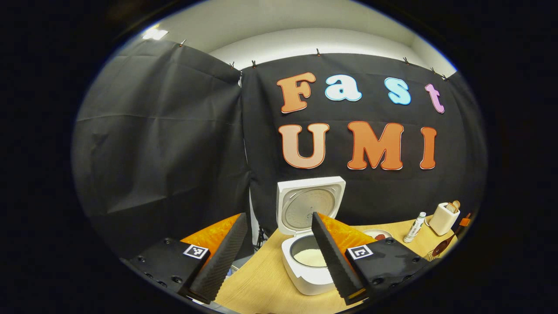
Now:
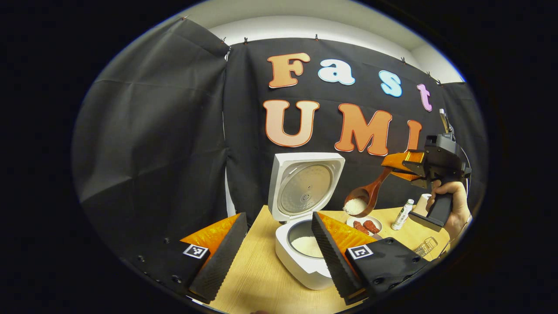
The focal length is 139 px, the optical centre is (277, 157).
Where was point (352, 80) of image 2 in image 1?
[359, 95]
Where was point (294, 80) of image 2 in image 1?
[303, 103]
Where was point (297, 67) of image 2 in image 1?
[305, 89]
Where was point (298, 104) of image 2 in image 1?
[309, 127]
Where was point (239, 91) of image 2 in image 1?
[256, 118]
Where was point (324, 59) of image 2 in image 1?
[329, 76]
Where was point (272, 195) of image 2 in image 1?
[277, 214]
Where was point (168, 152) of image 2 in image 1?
[196, 176]
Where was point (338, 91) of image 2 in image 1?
[347, 109]
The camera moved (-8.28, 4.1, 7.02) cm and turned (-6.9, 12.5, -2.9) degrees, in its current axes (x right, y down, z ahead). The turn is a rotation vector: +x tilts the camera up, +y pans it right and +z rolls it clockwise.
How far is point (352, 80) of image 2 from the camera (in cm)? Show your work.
Same point in image 1: (359, 95)
Lens distortion: too large to triangulate
Depth ≈ 61.2 cm
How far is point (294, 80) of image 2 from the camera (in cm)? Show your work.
Same point in image 1: (303, 103)
Lens distortion: too large to triangulate
Depth ≈ 69.2 cm
